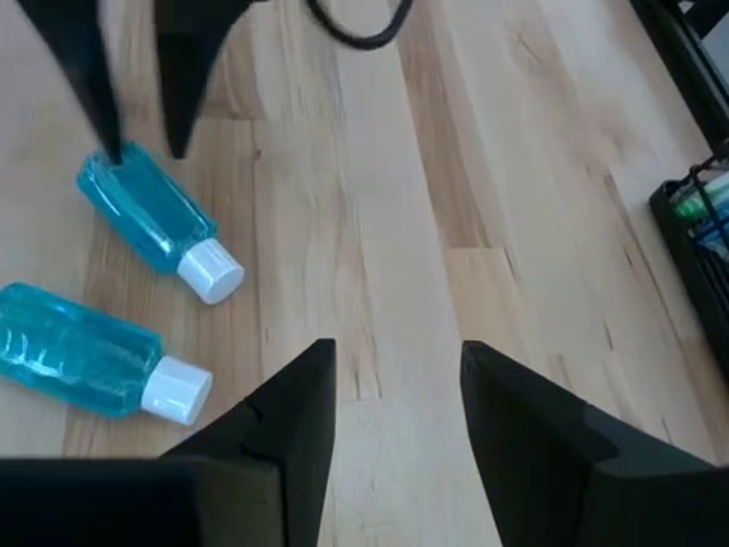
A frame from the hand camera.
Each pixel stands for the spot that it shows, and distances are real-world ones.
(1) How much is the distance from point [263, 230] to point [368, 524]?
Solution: 14.4 centimeters
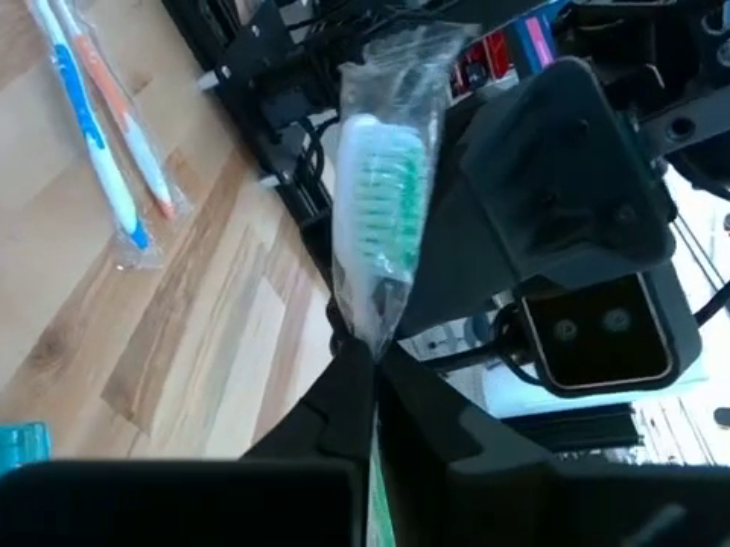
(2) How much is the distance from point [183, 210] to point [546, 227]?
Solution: 27.9 centimeters
